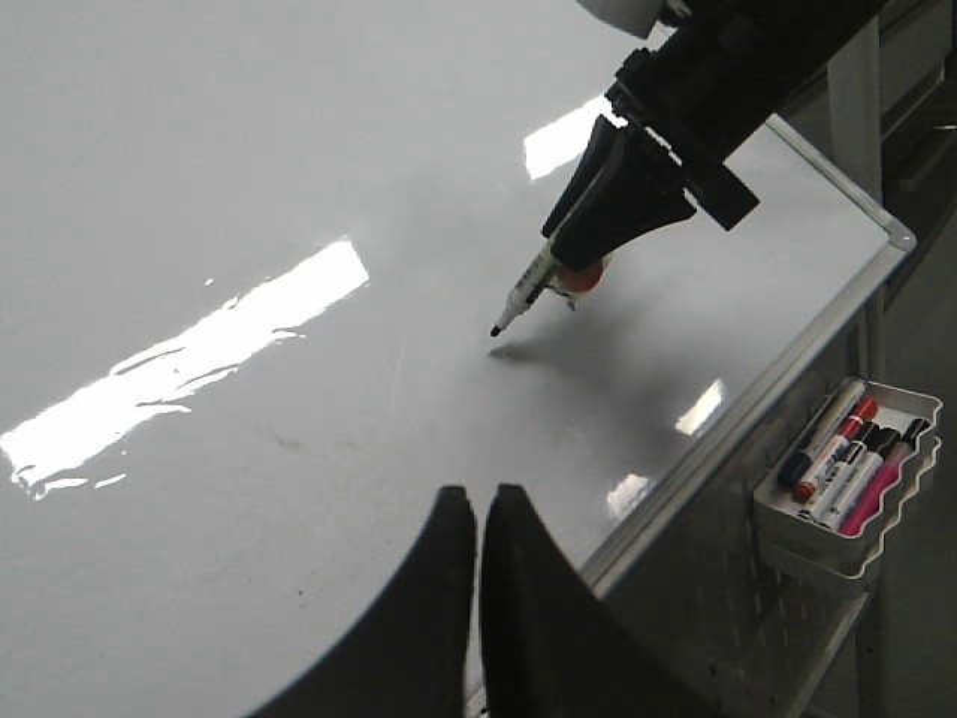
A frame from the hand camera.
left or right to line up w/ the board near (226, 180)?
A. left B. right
A

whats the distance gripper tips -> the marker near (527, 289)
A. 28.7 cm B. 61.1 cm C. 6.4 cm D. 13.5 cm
A

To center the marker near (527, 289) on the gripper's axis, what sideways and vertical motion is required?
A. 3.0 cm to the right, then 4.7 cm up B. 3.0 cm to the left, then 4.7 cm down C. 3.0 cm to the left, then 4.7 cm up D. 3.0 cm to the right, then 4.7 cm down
D

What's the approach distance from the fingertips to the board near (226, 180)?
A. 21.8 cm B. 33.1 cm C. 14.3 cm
B

